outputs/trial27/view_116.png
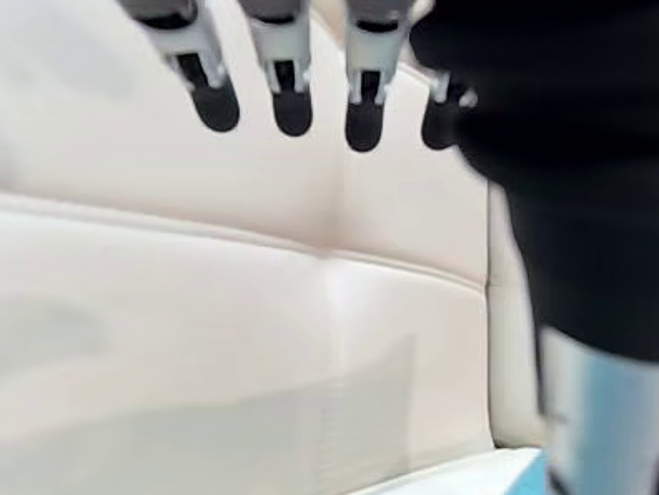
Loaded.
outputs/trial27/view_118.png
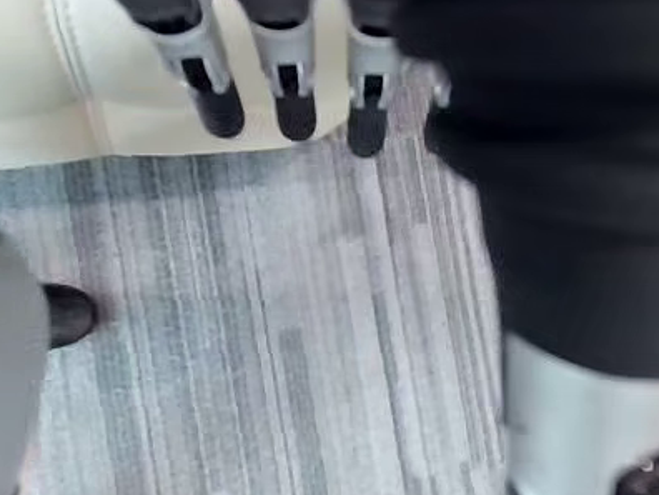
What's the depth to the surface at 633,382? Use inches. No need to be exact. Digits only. 3
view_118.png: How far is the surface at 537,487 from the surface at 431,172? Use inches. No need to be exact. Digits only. 23
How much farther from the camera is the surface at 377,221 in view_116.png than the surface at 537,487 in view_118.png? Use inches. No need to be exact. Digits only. 15
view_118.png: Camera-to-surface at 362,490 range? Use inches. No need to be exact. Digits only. 24
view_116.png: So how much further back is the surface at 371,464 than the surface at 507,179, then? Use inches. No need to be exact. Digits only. 15
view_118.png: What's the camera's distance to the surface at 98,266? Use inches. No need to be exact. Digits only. 21
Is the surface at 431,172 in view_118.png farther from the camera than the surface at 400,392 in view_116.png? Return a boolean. True
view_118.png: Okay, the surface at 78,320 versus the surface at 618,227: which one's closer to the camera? surface at 618,227
